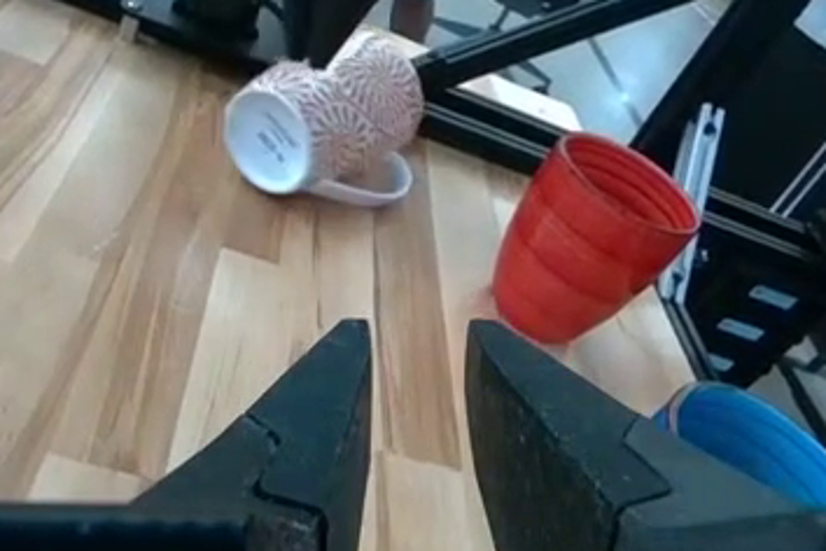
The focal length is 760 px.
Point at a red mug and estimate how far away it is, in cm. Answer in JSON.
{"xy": [603, 227], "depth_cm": 38.9}
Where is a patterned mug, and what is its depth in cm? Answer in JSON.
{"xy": [318, 124], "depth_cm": 42.5}
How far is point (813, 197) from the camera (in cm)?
251.5
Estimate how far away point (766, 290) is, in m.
0.672
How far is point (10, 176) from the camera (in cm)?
37.9
